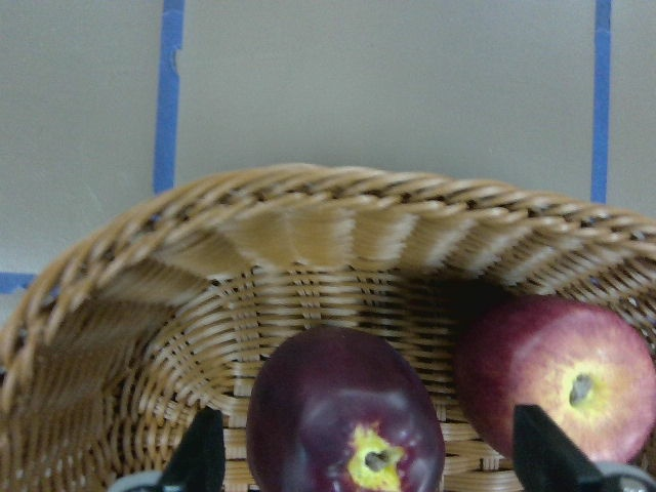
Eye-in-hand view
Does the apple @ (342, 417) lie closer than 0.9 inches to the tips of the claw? Yep
